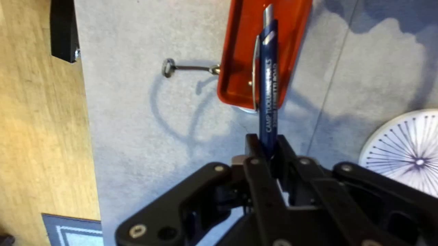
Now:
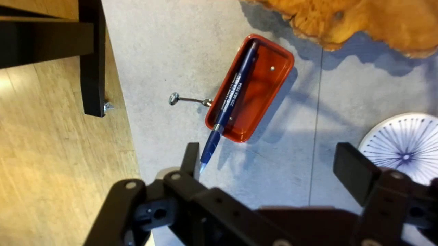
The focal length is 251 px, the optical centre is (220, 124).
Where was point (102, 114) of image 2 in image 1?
[72, 60]
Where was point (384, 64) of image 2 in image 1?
[428, 39]
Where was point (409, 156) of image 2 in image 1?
[424, 162]
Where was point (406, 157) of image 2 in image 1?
[419, 162]
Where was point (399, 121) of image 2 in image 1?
[426, 116]
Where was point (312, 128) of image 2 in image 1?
[319, 106]
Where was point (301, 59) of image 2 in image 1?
[327, 9]
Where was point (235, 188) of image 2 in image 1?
hidden
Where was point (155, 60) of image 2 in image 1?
out of view
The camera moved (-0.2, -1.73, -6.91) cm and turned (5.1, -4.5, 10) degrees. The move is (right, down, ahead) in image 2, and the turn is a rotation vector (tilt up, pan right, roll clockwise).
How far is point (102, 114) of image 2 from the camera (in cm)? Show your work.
Match in image 1: (72, 60)
Lens distortion: small
With the camera's turn undone = (72, 60) rotated by (-5.1, 4.5, -10) degrees = (93, 109)
Parallax in x = 93 − 102 = -9 px, too small to triangulate
Depth ≈ 104.8 cm
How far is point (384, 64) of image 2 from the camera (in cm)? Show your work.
Match in image 1: (428, 39)
Lens distortion: small
With the camera's turn undone = (428, 39) rotated by (-5.1, 4.5, -10) degrees = (438, 21)
Parallax in x = 438 − 384 = 54 px
Pixels from centre = 438 − 220 = 218 px
Depth = (focal length × move right − pixels from centre × move ahead) / parallax = (251 × (-0.2) − 218 × (-6.91)) / 54 = (-50.2 − (-1506.38)) / 54 = 1456.18 / 54 = 27.0 cm
